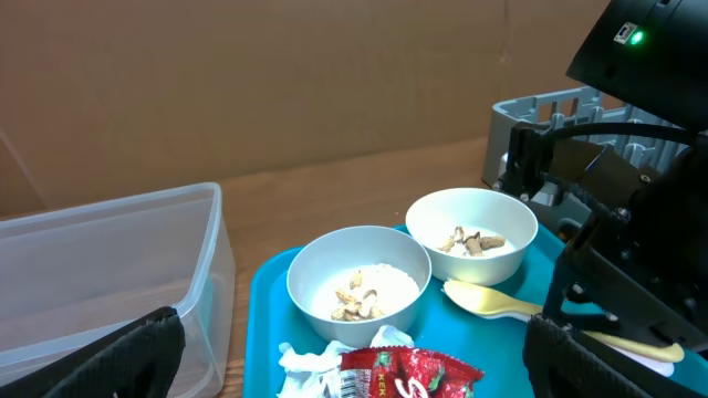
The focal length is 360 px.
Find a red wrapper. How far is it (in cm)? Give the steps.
Location: (389, 372)
Edges: (341, 372), (481, 372)
Apparent size = 481 - 341 = 140 px
True size ~ 7.8 cm
Distance = focal length * true size / apparent size = 360 * 7.8 / 140 = 20.1 cm
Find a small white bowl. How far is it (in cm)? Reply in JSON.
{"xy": [478, 209], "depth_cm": 39.8}
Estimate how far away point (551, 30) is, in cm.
57.1
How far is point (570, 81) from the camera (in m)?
0.618
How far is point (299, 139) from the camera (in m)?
0.601
